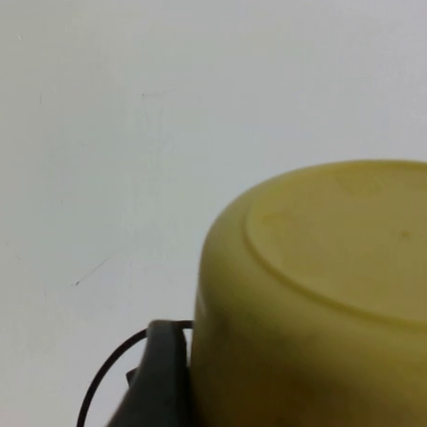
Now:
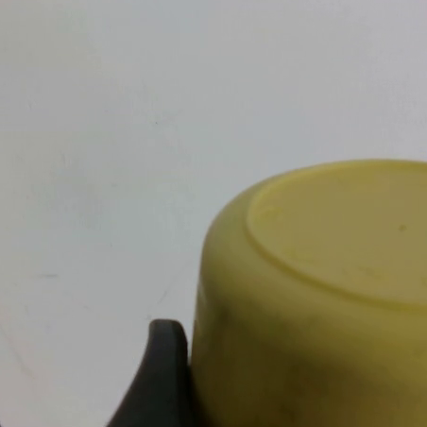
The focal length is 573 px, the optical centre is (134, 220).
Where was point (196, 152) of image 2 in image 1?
[171, 134]
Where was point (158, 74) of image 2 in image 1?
[158, 45]
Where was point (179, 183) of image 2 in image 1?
[146, 160]
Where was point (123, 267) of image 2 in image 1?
[66, 227]
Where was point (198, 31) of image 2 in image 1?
[210, 16]
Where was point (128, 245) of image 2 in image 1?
[78, 206]
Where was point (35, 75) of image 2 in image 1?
[36, 6]
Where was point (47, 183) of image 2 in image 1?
[16, 121]
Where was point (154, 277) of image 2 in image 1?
[94, 245]
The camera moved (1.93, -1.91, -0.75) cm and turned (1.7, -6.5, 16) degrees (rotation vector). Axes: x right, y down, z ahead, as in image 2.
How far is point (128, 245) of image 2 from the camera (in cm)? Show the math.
Same point in image 1: (78, 206)
Lens distortion: small
Without the rotation = (78, 206) rotated by (-1.7, 6.5, -16) degrees = (143, 230)
Parallax in x = 143 − 128 = 15 px
Pixels from centre = 143 − 134 = 9 px
Depth = (focal length × move right − pixels from centre × move ahead) ÷ parallax = (573 × 1.93 − 9 × (-0.75)) ÷ 15 = (1105.89 − (-6.75)) ÷ 15 = 1112.64 ÷ 15 = 74.2 cm
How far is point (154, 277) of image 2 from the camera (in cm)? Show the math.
Same point in image 1: (94, 245)
Lens distortion: small
Without the rotation = (94, 245) rotated by (-1.7, 6.5, -16) degrees = (169, 263)
Parallax in x = 169 − 154 = 15 px
Pixels from centre = 169 − 134 = 35 px
Depth = (focal length × move right − pixels from centre × move ahead) ÷ parallax = (573 × 1.93 − 35 × (-0.75)) ÷ 15 = (1105.89 − (-26.25)) ÷ 15 = 1132.14 ÷ 15 = 75.5 cm
